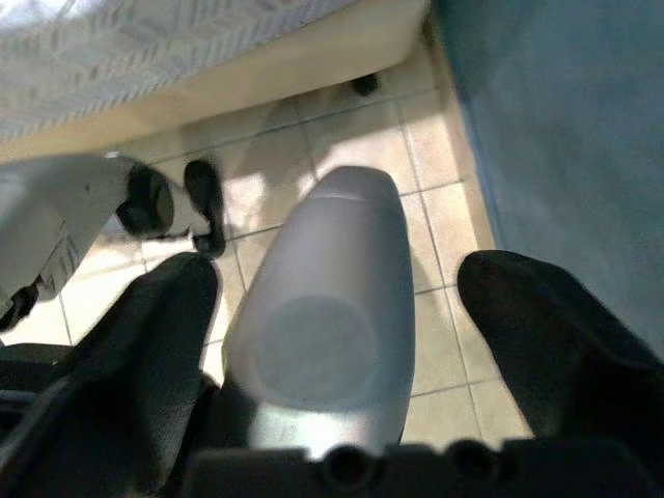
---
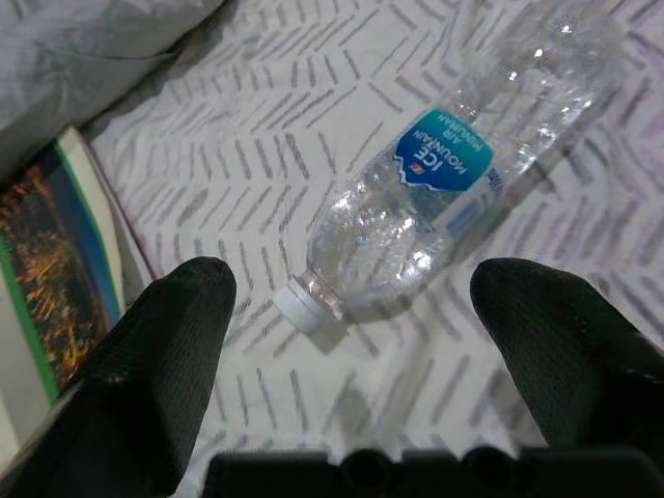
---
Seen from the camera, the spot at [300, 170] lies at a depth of 27.2 centimetres.
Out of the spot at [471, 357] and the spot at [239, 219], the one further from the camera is the spot at [239, 219].
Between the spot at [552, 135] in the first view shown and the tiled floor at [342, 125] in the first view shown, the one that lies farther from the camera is the tiled floor at [342, 125] in the first view shown.
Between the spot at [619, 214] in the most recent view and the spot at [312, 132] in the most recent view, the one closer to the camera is the spot at [619, 214] in the most recent view.
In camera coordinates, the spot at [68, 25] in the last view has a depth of 30.4 centimetres.
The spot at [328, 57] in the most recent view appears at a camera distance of 30.3 centimetres.
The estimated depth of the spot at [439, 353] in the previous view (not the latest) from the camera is 79.5 centimetres.
